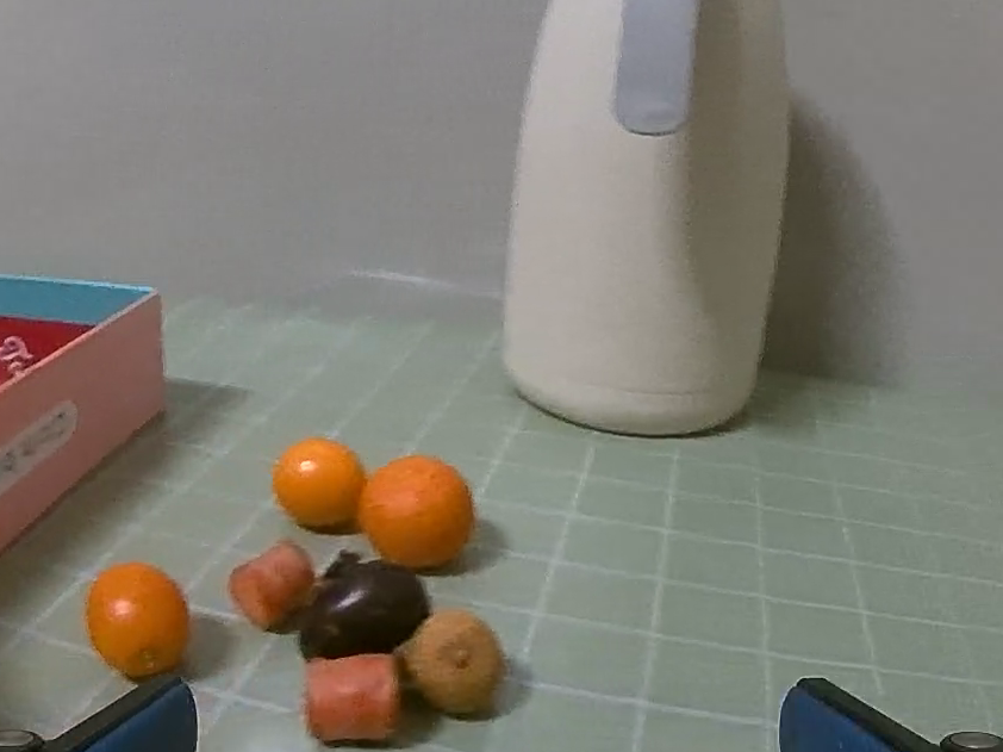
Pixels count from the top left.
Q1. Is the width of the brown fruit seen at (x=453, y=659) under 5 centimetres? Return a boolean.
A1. true

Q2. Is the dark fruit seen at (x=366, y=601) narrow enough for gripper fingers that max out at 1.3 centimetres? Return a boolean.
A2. false

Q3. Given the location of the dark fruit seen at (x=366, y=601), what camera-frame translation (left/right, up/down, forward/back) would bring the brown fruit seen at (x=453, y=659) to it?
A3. left: 2.3 centimetres, up: 1.5 centimetres and forward: 0.2 centimetres

